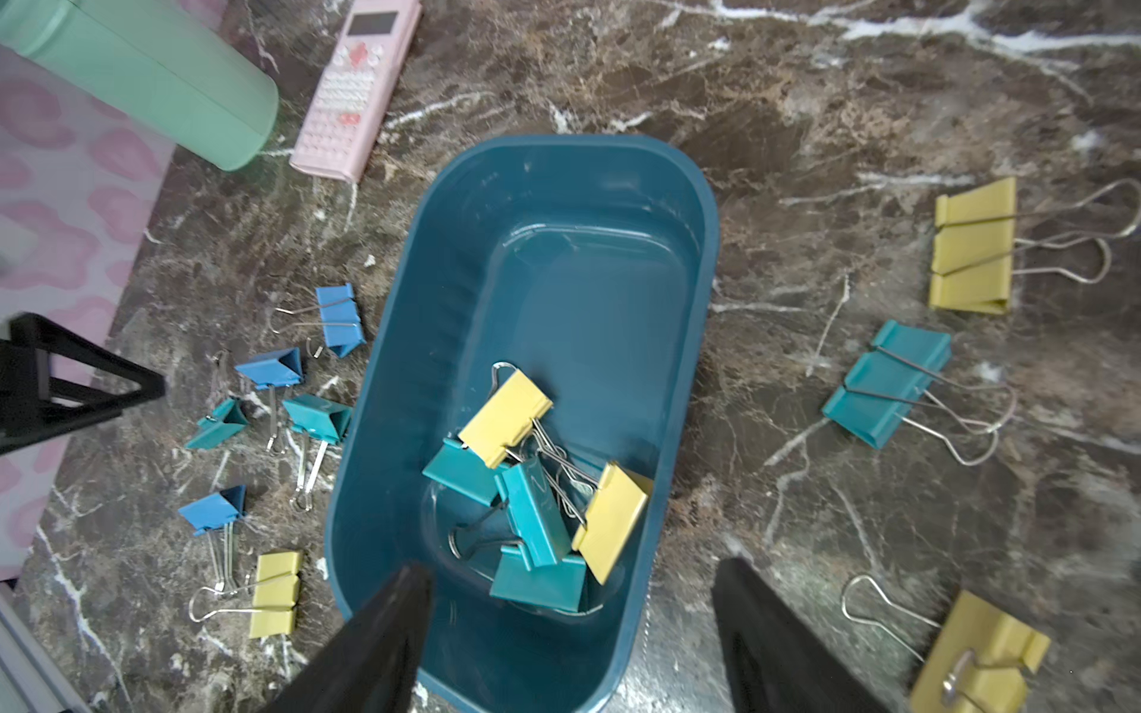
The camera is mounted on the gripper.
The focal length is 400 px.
which is nearer, the yellow clip seen at (615, 508) or the teal binder clip seen at (223, 422)
The yellow clip
Compute the real length of the yellow clip seen at (615, 508). Report lengths in cm. No need to be exact. Don't use digits.
Five centimetres
Exceeds 3.6 centimetres in width: the yellow clip seen at (615, 508)?
No
